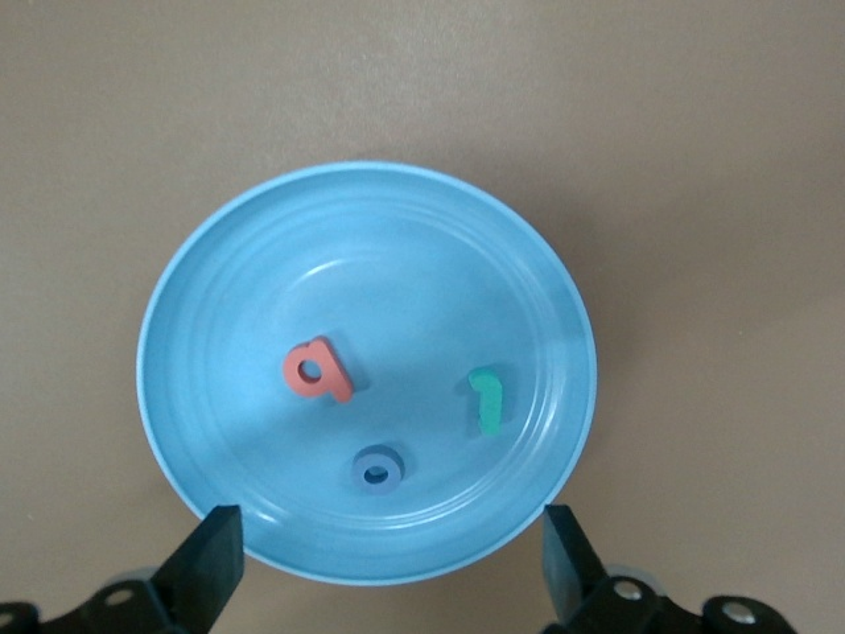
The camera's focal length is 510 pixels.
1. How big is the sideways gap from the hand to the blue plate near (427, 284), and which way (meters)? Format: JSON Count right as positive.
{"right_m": 0.010}
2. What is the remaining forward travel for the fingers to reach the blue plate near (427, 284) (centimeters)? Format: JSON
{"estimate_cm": 7.1}
